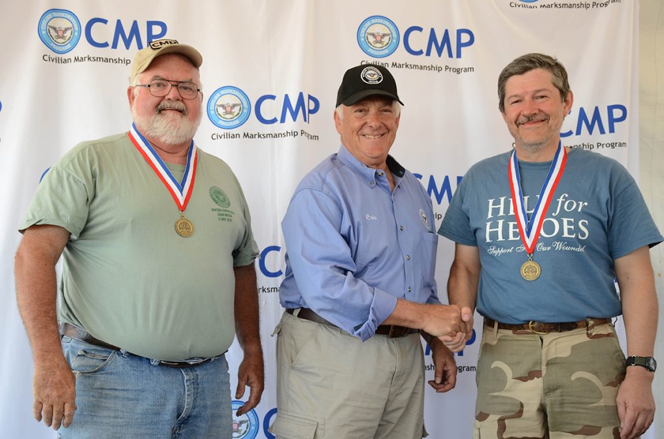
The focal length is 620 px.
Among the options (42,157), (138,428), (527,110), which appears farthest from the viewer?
(42,157)

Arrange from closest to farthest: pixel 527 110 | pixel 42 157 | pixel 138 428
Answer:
pixel 138 428
pixel 527 110
pixel 42 157

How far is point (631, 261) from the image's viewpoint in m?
2.33

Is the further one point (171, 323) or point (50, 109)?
point (50, 109)

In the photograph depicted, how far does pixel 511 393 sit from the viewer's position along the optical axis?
2.31 m

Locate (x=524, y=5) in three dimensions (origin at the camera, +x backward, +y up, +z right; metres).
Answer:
(-3.50, 1.21, 1.09)

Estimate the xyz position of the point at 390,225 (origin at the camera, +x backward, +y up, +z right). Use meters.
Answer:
(-2.45, -0.02, 0.23)

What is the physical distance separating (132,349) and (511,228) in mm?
1448

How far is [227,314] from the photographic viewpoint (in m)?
2.29

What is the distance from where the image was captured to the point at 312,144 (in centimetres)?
335

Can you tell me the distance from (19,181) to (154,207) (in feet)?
4.54

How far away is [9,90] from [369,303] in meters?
2.22

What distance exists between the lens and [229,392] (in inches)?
93.6

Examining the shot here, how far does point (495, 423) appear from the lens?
7.59ft

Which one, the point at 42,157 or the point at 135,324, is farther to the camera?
the point at 42,157

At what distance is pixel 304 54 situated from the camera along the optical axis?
331 centimetres

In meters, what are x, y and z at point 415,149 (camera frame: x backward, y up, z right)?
(-3.48, 0.39, 0.47)

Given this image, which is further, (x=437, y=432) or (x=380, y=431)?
(x=437, y=432)

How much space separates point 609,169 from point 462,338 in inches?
33.9

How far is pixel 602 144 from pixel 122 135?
2541mm

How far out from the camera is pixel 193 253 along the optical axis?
2193 millimetres

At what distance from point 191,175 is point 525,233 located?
50.4 inches

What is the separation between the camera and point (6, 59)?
10.4ft
